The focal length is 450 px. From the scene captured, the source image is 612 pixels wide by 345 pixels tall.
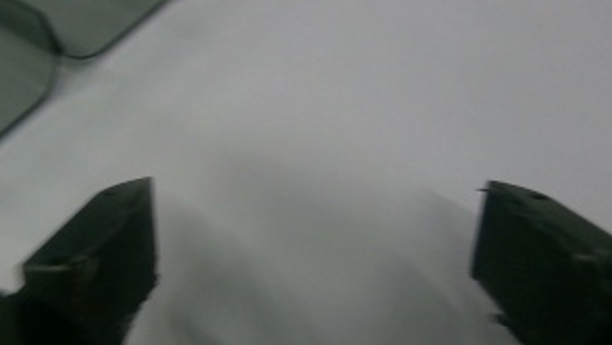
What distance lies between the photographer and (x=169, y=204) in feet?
0.400

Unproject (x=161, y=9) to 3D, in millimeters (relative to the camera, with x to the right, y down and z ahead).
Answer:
(-54, -60, 165)

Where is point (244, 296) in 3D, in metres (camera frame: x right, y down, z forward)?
(-0.015, 0.031, 0.110)

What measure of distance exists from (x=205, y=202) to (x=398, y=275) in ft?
0.180

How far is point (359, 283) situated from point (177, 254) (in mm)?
47

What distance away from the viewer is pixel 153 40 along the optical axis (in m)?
0.156

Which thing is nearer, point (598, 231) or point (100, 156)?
point (598, 231)

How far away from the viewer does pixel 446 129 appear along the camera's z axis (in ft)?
0.473

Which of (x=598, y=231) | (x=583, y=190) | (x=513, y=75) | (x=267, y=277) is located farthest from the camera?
(x=513, y=75)

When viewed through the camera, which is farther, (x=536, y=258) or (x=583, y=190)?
(x=583, y=190)

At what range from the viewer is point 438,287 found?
0.116 m

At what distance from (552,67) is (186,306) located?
0.473ft

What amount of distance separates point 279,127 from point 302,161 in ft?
0.046

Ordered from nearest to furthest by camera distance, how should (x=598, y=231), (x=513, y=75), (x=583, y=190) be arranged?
(x=598, y=231), (x=583, y=190), (x=513, y=75)

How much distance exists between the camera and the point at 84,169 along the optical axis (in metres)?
0.125

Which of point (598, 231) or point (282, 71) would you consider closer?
point (598, 231)

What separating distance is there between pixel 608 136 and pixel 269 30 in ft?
0.378

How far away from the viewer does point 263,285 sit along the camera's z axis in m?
0.112

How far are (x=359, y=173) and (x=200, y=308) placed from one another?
58mm

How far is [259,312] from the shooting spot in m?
0.108

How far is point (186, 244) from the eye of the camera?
0.116 metres

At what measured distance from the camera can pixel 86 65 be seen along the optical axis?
5.78 inches

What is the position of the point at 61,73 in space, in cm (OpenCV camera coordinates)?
(-8.1, -3.3, 14.4)
